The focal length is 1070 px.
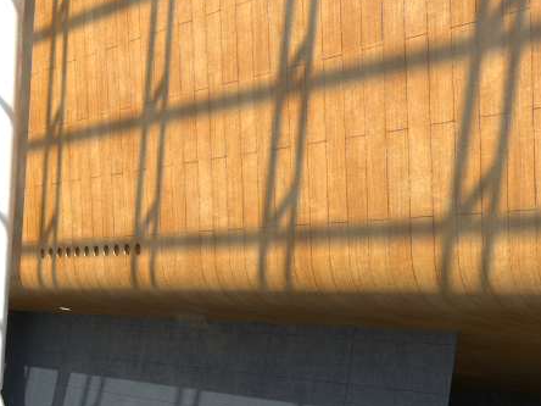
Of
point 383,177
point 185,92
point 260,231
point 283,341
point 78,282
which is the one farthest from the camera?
point 78,282

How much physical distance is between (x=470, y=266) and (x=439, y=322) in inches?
72.4

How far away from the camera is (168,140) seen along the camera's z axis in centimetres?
1372

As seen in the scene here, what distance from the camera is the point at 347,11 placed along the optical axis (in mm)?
11270

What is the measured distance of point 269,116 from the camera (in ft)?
40.0

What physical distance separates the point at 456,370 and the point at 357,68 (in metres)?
8.25

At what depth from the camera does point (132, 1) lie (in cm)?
1434

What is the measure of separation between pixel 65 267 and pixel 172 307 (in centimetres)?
195

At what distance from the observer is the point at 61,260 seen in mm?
15891

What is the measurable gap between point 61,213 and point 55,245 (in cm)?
52

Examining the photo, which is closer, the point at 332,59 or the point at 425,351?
the point at 332,59

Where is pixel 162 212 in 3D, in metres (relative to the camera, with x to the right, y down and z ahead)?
(-1.39, 0.13, 13.84)

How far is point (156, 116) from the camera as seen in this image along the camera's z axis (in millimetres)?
13925

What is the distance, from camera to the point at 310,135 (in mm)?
11698

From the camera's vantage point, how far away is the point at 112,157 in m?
14.8

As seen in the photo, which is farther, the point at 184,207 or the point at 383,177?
the point at 184,207

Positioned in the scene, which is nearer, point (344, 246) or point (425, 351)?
point (344, 246)

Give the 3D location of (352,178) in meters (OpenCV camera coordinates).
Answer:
(0.83, -0.24, 11.21)

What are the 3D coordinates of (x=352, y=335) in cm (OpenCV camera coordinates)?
(103, 167, 1355)

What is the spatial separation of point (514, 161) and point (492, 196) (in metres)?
0.38

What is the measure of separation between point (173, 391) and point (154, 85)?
4.88 meters

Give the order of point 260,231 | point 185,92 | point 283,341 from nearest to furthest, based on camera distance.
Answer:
point 260,231
point 185,92
point 283,341

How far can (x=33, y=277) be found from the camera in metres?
16.6
